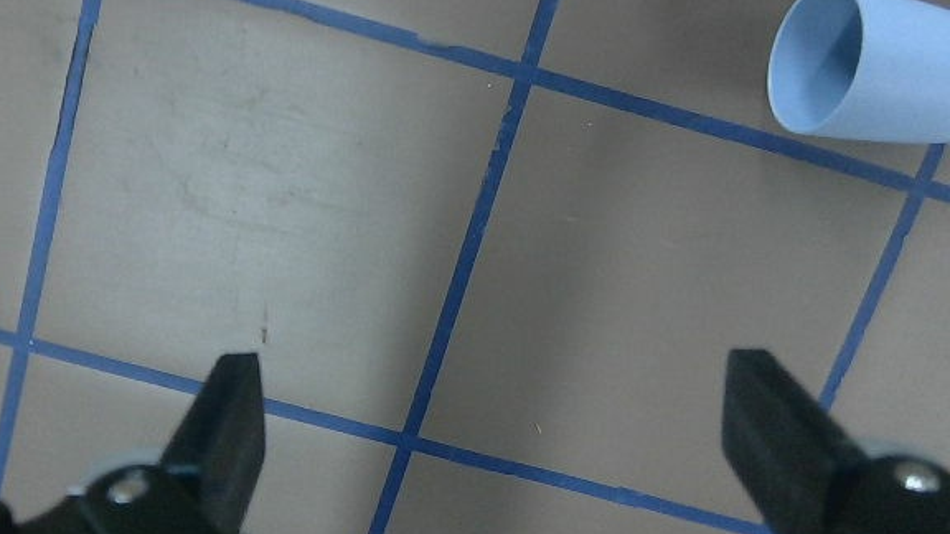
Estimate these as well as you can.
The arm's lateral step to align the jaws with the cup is 0.205 m to the right.
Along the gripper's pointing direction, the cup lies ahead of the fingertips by 0.279 m.
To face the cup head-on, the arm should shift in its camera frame up.
